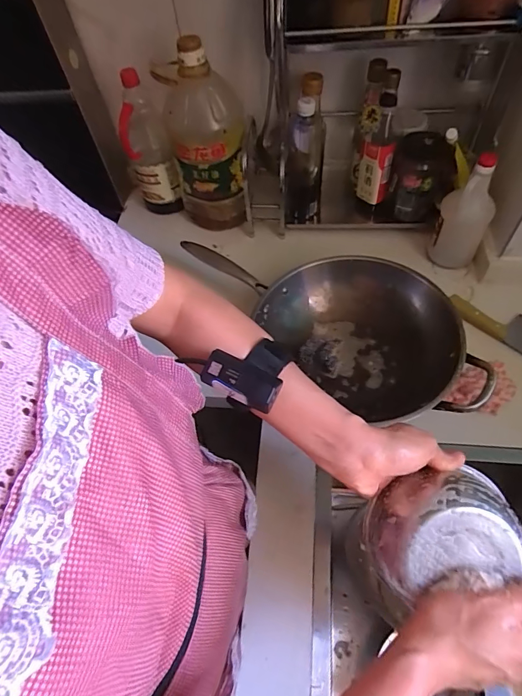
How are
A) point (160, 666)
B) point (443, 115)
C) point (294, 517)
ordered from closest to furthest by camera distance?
1. point (160, 666)
2. point (294, 517)
3. point (443, 115)

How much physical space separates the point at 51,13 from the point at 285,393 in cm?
77.8

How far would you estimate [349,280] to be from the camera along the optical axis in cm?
71.1

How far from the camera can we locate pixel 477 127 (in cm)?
87.1

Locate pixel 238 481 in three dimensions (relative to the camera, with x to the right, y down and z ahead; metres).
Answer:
(-0.027, 0.159, 0.480)

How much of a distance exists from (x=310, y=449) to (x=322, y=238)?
2.032 feet

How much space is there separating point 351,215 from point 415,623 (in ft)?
2.73

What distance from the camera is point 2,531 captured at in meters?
0.17

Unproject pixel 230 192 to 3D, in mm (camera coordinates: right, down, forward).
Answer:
(-64, -325, 838)

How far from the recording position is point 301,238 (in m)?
0.90

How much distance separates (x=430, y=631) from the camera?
312 mm

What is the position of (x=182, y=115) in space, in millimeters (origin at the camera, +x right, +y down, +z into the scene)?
(-143, -425, 736)

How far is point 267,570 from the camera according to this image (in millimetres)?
563

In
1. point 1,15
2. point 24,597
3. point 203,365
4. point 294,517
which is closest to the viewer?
point 24,597

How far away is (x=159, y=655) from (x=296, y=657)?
29.8 cm

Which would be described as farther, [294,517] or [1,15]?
[1,15]

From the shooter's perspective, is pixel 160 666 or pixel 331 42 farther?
pixel 331 42

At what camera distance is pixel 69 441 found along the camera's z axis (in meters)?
0.21

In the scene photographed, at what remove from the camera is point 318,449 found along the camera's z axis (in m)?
0.38

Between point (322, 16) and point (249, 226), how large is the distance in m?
0.39

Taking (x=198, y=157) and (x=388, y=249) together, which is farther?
(x=388, y=249)

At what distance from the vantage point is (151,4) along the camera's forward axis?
0.71 metres

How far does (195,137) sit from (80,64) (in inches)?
10.86
